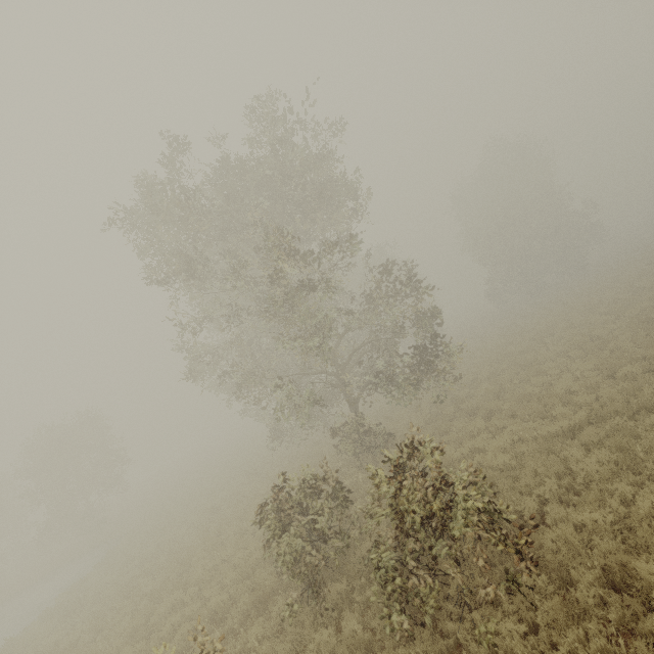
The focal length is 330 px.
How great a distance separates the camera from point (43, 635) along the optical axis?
13.8 meters

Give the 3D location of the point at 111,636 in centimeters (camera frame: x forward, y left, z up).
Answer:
(1130, 743, -1068)

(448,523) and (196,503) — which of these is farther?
(196,503)

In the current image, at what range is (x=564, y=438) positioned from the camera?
9.73 metres

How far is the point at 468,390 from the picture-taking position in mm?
17391

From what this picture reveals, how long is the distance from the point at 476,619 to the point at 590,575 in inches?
79.4

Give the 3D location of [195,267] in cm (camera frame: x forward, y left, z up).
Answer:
(1386, 557, 253)

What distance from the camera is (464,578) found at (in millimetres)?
6316

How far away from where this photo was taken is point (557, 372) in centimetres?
1409

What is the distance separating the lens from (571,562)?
19.4 ft

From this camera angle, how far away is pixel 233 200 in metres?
14.4

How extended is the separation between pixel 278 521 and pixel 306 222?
12500 mm

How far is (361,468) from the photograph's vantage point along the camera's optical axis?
14188mm

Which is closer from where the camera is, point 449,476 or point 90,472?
point 449,476

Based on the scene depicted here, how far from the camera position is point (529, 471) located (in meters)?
8.31

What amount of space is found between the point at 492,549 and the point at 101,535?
112ft

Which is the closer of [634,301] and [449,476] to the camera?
[449,476]

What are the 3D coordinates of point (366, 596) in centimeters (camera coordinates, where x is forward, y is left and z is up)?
(755, -91, -621)

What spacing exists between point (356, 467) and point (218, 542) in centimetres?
701

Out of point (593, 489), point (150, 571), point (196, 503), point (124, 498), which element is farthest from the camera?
point (124, 498)

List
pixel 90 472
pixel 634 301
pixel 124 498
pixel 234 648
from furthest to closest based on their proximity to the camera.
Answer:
pixel 124 498
pixel 90 472
pixel 634 301
pixel 234 648
